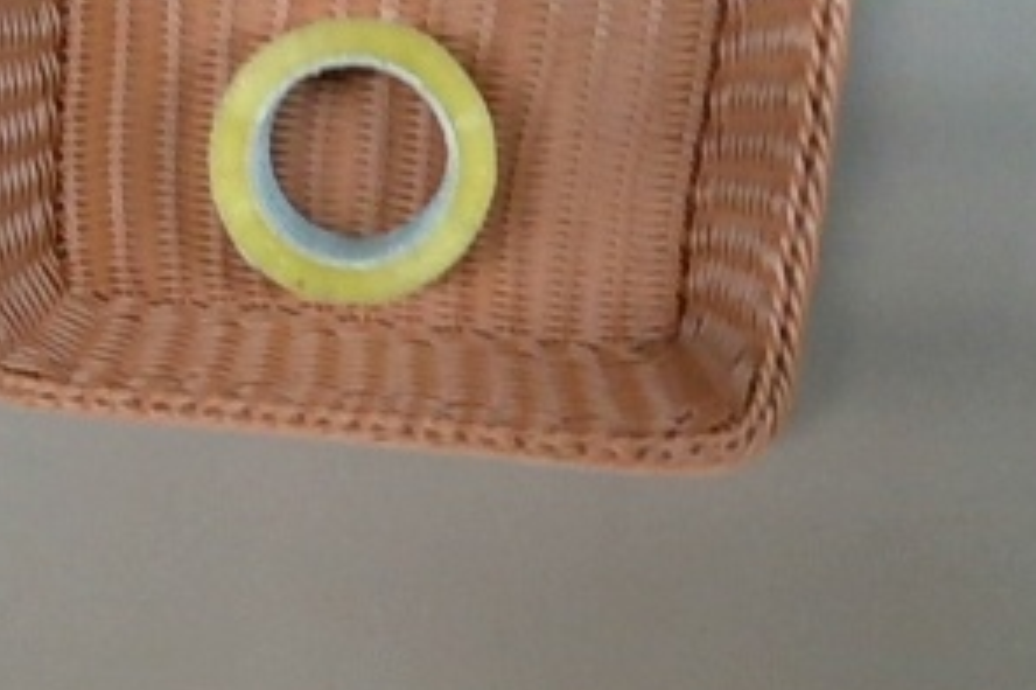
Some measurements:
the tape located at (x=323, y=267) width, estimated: 11 centimetres
